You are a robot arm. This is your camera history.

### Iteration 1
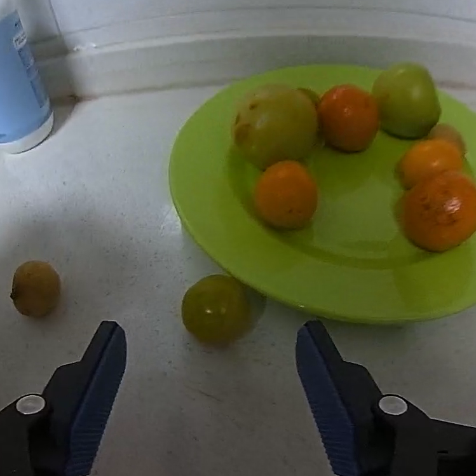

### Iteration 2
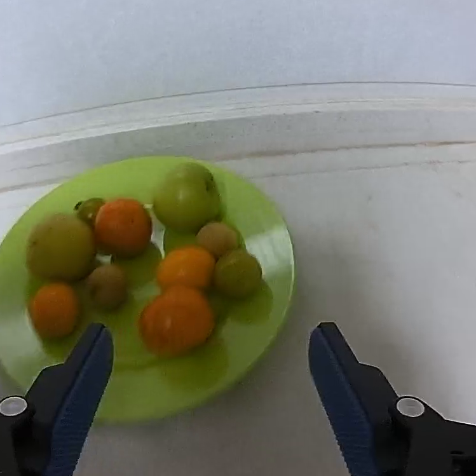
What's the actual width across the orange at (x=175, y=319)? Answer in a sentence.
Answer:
The physical width of the orange at (x=175, y=319) comes out to 1.6 inches.
